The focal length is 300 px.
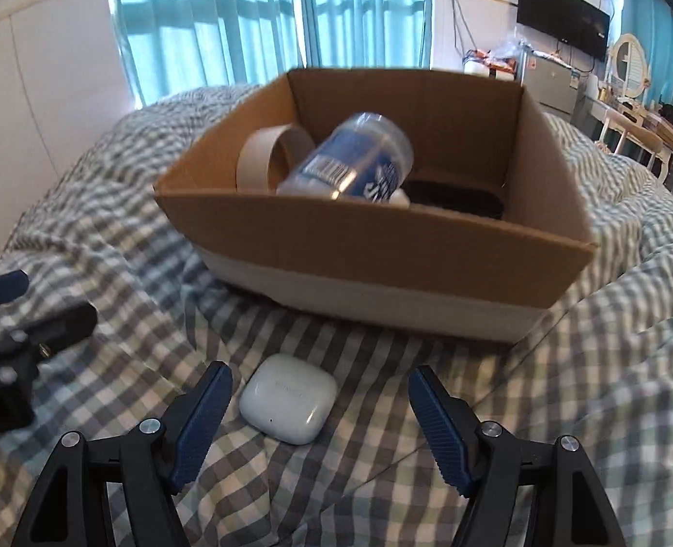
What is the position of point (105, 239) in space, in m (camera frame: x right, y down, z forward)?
(-0.179, -0.030, 0.182)

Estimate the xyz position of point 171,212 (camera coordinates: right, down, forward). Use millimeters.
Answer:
(-90, -34, 145)

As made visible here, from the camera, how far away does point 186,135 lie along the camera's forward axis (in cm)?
36.3

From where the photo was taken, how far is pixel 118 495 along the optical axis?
0.272 feet

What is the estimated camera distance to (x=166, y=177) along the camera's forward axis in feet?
0.480

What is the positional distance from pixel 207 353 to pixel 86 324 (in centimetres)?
8.3

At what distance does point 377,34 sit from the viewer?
5.276 feet

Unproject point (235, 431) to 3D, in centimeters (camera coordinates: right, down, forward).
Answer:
(-5.4, 8.4, 13.8)

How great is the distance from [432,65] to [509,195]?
2.042 meters

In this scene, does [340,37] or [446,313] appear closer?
[446,313]

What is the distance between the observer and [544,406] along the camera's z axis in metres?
0.120

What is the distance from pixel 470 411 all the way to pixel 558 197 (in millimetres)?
114

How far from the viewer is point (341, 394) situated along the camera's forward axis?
166 millimetres

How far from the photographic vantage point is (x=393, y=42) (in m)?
1.641

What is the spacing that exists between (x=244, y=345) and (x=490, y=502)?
16.5 centimetres

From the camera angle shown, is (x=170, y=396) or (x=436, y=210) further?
(x=170, y=396)

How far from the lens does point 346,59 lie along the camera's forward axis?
5.903 feet

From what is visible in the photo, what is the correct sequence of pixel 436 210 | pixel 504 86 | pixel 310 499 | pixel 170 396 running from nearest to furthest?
pixel 436 210, pixel 310 499, pixel 170 396, pixel 504 86

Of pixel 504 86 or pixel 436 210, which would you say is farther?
pixel 504 86

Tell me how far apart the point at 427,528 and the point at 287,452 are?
85mm

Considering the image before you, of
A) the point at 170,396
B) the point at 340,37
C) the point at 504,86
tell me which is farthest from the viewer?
the point at 340,37

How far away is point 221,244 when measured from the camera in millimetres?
151

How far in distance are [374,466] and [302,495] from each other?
4.0 cm
